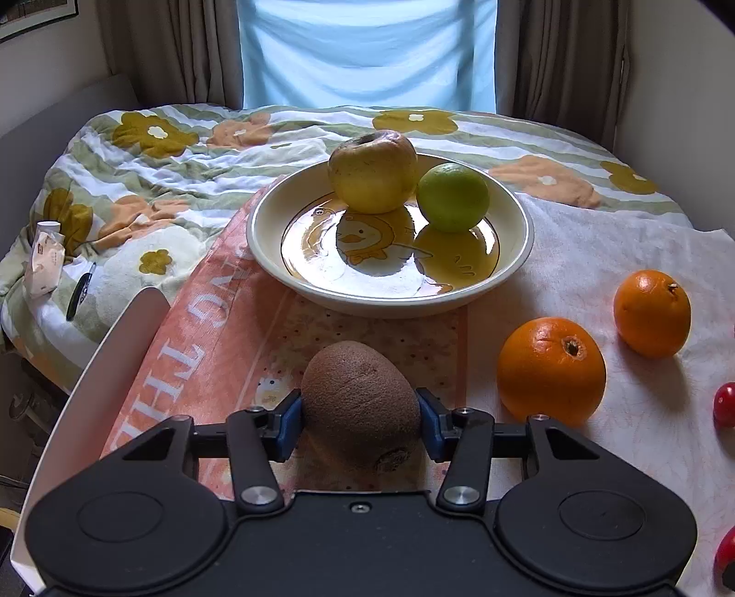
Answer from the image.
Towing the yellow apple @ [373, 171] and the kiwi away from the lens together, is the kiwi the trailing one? Yes.
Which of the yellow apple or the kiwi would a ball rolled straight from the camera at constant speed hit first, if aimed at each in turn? The kiwi.
